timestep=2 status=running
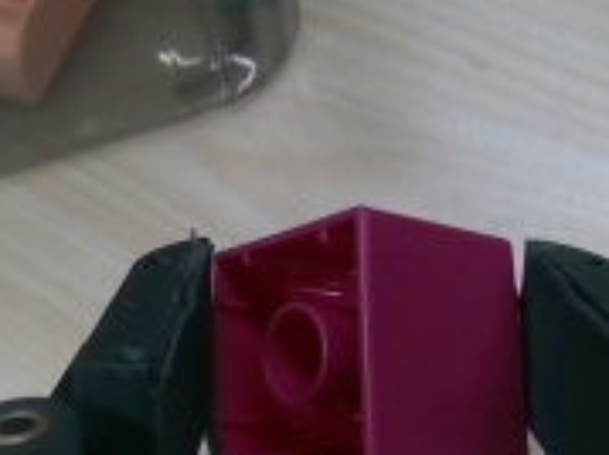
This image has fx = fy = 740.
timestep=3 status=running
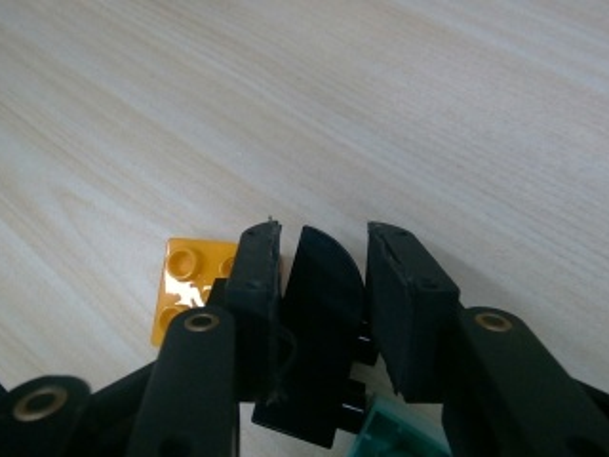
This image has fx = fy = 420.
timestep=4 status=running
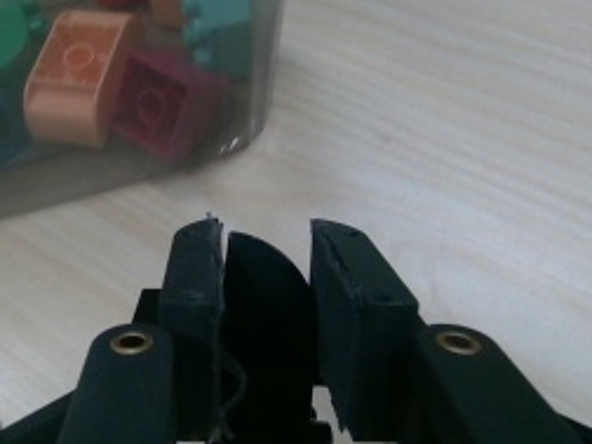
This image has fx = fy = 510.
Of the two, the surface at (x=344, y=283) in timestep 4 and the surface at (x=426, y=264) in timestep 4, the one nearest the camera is the surface at (x=344, y=283) in timestep 4.
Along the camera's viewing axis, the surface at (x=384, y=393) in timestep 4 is 79 millimetres out.
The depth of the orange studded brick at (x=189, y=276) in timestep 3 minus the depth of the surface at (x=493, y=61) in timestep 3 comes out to -21 millimetres.
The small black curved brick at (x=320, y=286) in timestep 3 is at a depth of 96 millimetres.
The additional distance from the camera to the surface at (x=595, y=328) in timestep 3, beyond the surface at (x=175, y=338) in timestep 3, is 51 millimetres.
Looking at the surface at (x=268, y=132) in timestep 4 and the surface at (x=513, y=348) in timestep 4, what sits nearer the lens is the surface at (x=513, y=348) in timestep 4.
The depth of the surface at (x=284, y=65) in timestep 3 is 148 millimetres.
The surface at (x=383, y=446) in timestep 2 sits 78 millimetres from the camera.
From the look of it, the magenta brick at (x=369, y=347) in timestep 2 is 81 millimetres from the camera.
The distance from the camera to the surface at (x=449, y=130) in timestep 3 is 134 millimetres.
